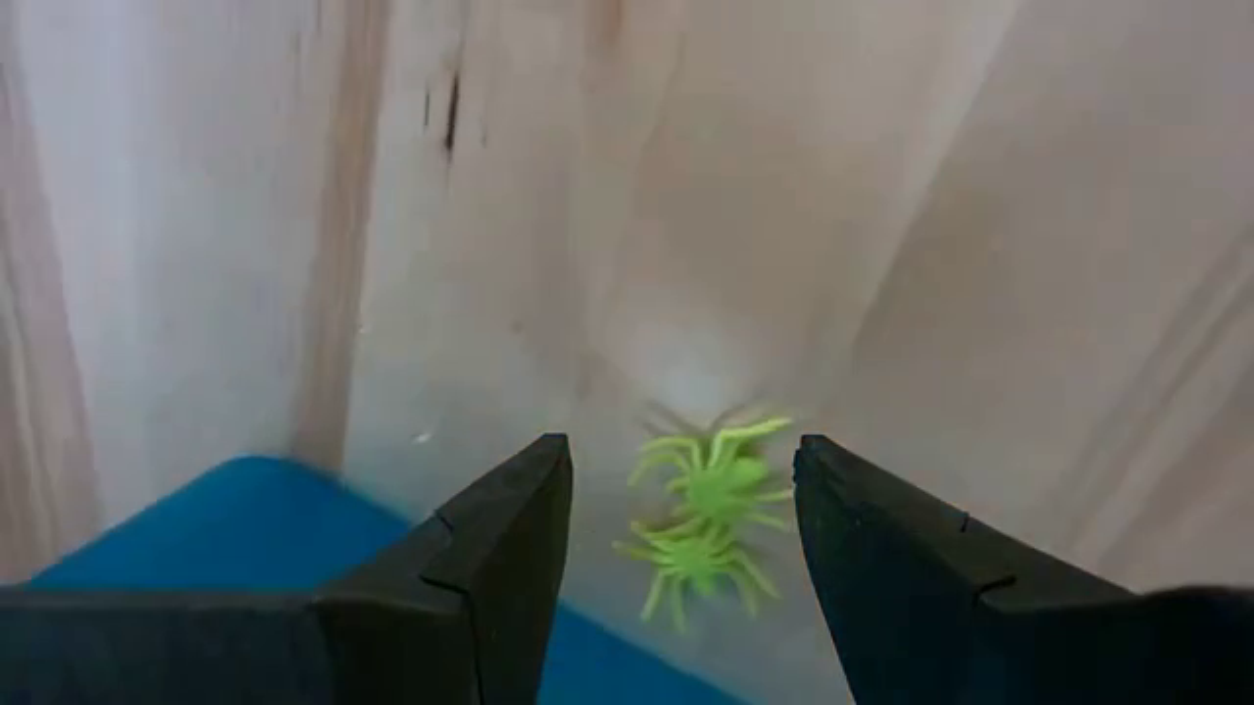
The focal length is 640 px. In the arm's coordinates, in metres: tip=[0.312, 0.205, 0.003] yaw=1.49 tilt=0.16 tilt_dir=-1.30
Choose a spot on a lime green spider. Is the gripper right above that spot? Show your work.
Lime green spider: at (720, 467)
Where the gripper would land: (694, 431)
Gap right in the picture: about 0.005 m
Gap up in the picture: about -0.008 m
Picture right, in the arm's axes = (cos(yaw), sin(yaw)) = (cos(1.49), sin(1.49)) = (0.081, 0.997)
Picture up, in the arm's axes = (-sin(yaw), cos(yaw)) = (-0.997, 0.081)
Move = gap right * picture right + gap up * picture up = 0.005 * (0.081, 0.997) + (-0.008) * (-0.997, 0.081) = (0.008, 0.004) m
New position = tip + move = (0.312, 0.205) + (0.008, 0.004) = (0.320, 0.209) m
Distance to move = sqrt(0.008^2 + 0.004^2) = 0.009 m
Lined up (within 0.02 m)? 0.009 < 0.02, so yes
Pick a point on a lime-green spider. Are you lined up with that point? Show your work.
Lime-green spider: at (694, 559)
Where the gripper would land: (694, 431)
Gap right in the picture: about 0.001 m
Gap up in the picture: about -0.031 m
Picture right, in the arm's axes = (cos(yaw), sin(yaw)) = (cos(1.49), sin(1.49)) = (0.081, 0.997)
Picture up, in the arm's axes = (-sin(yaw), cos(yaw)) = (-0.997, 0.081)
Move = gap right * picture right + gap up * picture up = 0.001 * (0.081, 0.997) + (-0.031) * (-0.997, 0.081) = (0.031, -0.002) m
New position = tip + move = (0.312, 0.205) + (0.031, -0.002) = (0.343, 0.203) m
Distance to move = sqrt(0.031^2 + (-0.002)^2) = 0.031 m
Lined up (within 0.02 m)? 0.031 >= 0.02, so no
